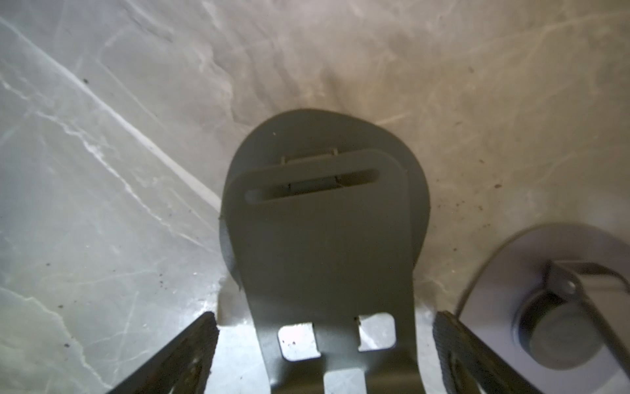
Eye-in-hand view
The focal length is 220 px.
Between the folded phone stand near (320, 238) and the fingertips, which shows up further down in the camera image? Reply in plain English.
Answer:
The fingertips are further down in the camera image.
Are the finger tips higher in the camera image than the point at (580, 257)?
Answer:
No.
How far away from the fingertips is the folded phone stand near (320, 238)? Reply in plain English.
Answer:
Around 44 mm to the folded phone stand near (320, 238).
